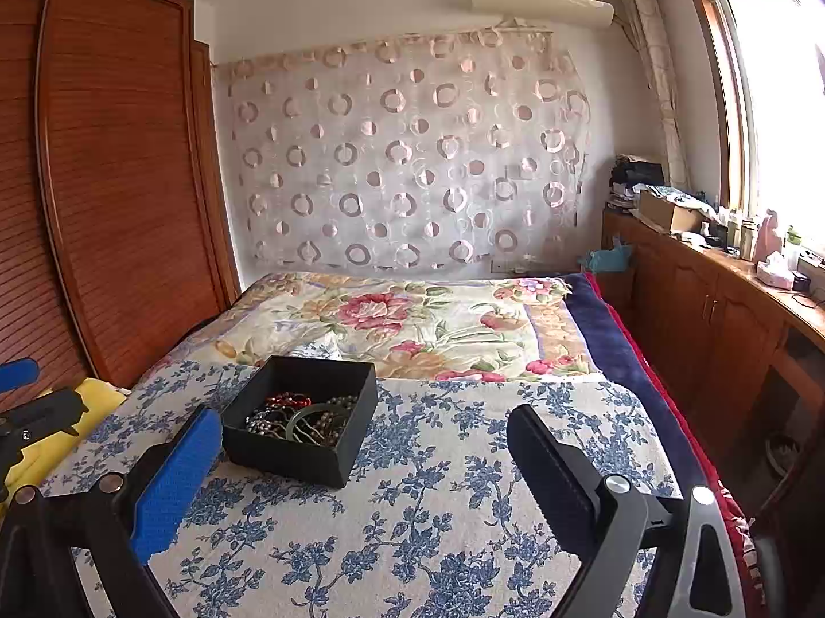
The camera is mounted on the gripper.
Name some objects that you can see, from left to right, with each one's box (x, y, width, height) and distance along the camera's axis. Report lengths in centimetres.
floral blanket: [162, 272, 442, 110]; 106.5 cm
wooden cabinet: [190, 41, 51, 263]; 173.8 cm
window curtain: [217, 28, 373, 245]; 193.7 cm
black box: [221, 356, 157, 132]; 39.9 cm
cardboard box: [594, 268, 40, 44]; 150.3 cm
wooden cabinet: [631, 241, 40, 121]; 130.6 cm

